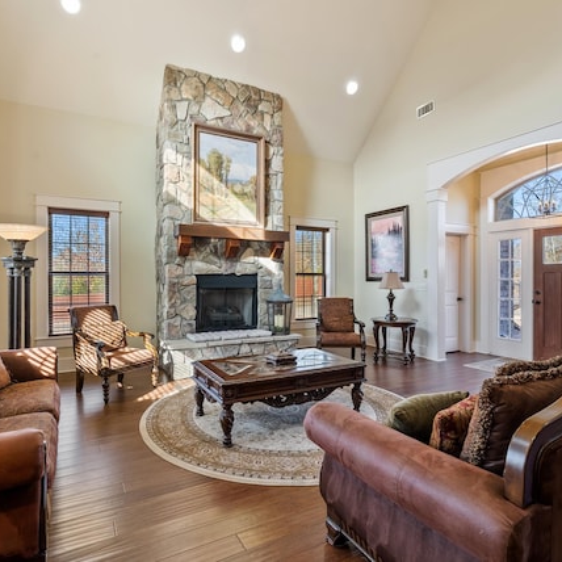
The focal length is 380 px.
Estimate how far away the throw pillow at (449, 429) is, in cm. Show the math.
Edges: (467, 394), (451, 455)
Real size ≈ 23.6 cm
Size in the image = √((467 − 451)² + (455 − 394)²) = 63 px
Distance = focal length × real size ÷ size in the image = 380 × 23.6 ÷ 63 = 142.3 cm
